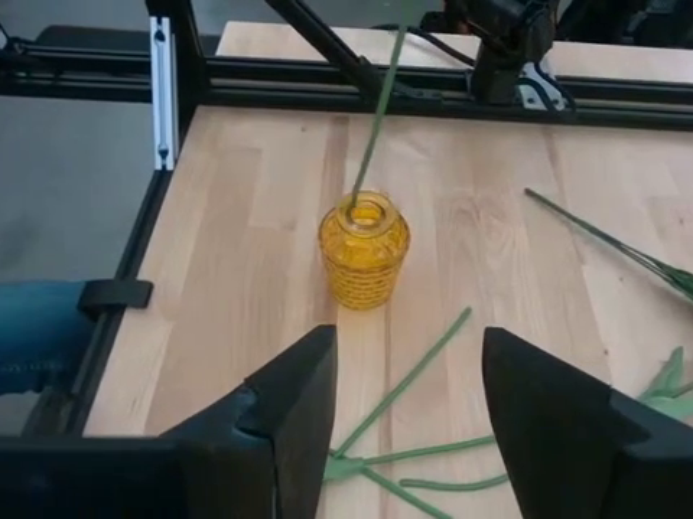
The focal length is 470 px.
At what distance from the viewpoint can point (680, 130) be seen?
0.56 m

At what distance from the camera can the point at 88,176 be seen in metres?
1.64

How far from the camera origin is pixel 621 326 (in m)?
0.41

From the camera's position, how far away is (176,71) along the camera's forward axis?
0.50 meters

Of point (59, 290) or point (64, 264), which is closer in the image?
point (59, 290)

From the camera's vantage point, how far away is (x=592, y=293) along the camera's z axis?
0.43m

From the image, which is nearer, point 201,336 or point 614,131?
point 201,336

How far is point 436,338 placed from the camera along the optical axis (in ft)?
1.31

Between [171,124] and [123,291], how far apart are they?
193 millimetres

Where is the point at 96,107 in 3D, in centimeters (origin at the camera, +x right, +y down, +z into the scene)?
(-96.8, -59.0, 184.7)

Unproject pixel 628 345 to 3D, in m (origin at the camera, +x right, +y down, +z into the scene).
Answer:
(0.249, 0.076, 0.396)

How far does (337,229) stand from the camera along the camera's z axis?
0.35 m

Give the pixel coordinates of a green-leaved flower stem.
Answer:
[381, 101]

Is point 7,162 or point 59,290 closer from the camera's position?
point 59,290

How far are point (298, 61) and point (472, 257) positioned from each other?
1.117 feet

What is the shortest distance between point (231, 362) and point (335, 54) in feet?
1.14

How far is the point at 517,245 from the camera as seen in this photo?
1.499ft

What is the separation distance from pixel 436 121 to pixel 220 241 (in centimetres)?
29.4
